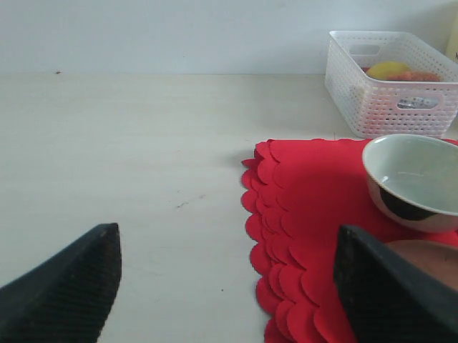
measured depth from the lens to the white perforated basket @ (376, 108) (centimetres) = 43.9
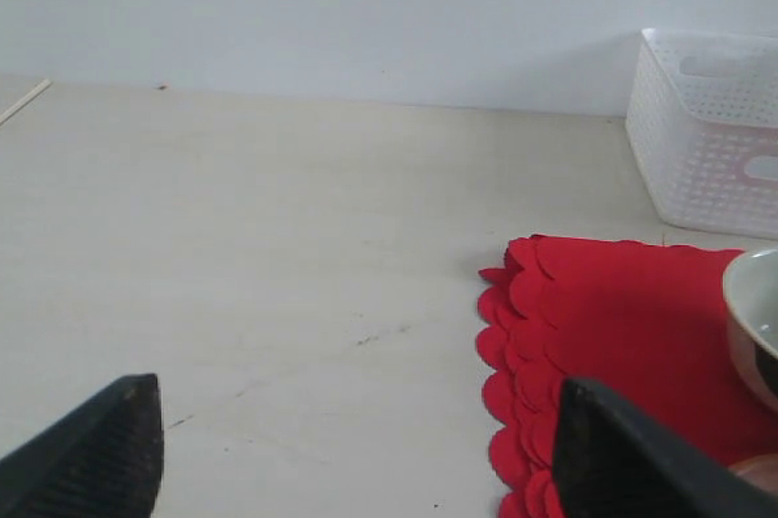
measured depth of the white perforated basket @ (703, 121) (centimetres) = 40.1
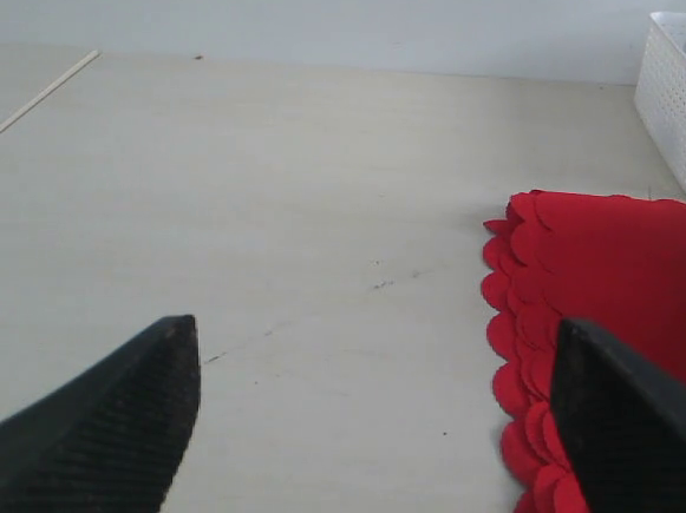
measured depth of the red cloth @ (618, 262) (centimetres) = 35.0
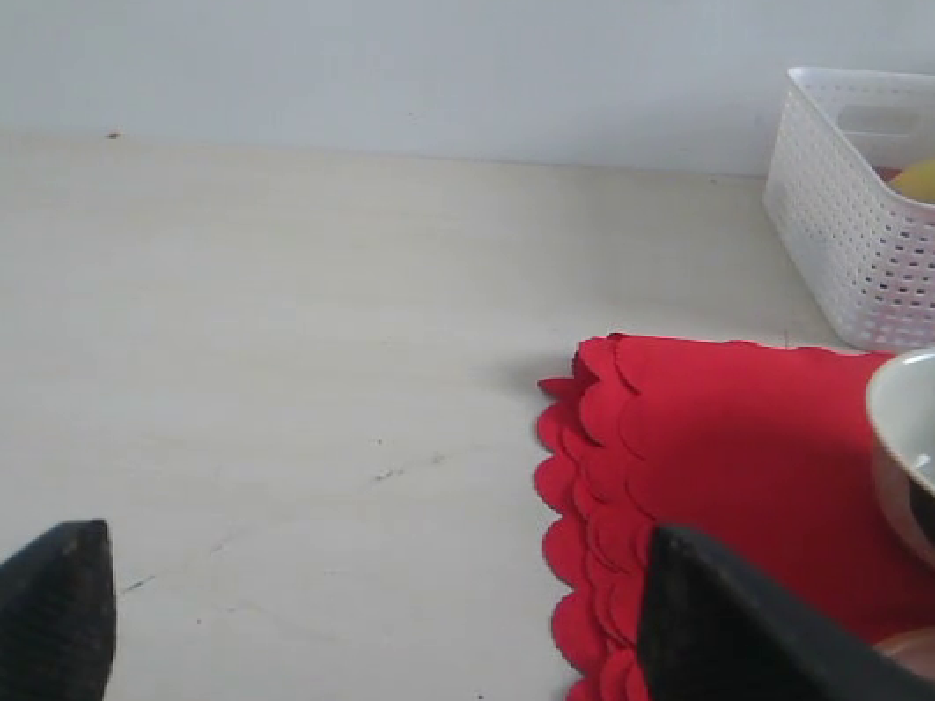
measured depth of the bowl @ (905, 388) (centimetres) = 34.1
